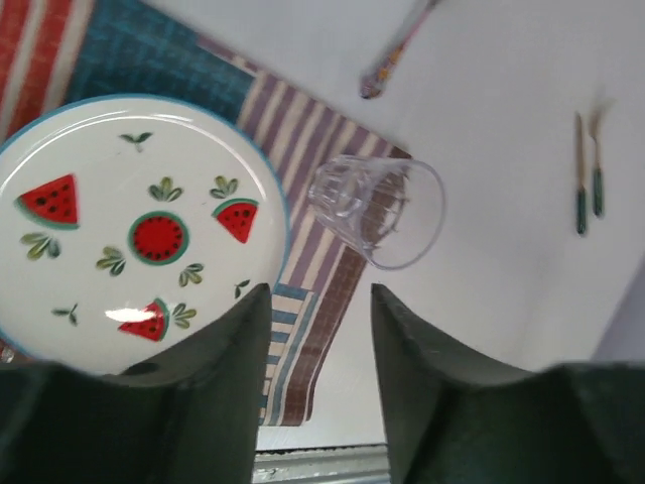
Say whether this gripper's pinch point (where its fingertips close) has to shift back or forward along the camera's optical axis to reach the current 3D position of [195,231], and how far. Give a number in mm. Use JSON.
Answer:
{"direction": "forward", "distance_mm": 147}

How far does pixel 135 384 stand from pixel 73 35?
0.265 metres

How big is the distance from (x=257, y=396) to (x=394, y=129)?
32.1 centimetres

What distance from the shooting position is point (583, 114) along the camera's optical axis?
516mm

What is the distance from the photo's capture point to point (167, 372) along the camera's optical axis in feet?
0.221

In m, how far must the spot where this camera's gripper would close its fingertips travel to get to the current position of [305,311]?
0.241

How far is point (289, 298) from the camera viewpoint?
370mm

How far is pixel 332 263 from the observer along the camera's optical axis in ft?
1.253

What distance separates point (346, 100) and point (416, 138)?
91mm

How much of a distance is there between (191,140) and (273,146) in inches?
2.64

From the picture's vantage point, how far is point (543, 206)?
1.765 feet

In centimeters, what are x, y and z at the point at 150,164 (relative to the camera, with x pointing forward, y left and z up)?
(26.6, 11.9, 5.3)

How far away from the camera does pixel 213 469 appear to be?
0.070 m

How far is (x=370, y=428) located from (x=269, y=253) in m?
0.304

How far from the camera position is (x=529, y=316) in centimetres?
61.5

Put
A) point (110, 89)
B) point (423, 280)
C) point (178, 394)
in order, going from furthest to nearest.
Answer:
point (423, 280) → point (110, 89) → point (178, 394)

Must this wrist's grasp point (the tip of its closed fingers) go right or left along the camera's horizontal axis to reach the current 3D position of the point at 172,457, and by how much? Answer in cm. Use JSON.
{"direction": "left", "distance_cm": 1.9}

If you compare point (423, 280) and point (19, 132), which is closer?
point (19, 132)

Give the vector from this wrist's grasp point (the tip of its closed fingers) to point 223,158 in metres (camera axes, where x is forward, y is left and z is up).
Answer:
(0.138, 0.073, 0.080)

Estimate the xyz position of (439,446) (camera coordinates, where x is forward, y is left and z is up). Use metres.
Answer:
(0.059, -0.017, -0.031)

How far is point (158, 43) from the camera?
0.823 feet

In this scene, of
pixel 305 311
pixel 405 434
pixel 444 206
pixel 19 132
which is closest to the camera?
pixel 405 434

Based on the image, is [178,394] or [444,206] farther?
[444,206]

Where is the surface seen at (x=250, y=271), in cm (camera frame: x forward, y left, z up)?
(33.0, 6.3, -2.4)

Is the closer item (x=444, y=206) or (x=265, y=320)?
(x=265, y=320)

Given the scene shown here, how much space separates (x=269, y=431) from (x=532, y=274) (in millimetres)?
432

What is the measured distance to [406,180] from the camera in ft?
1.302
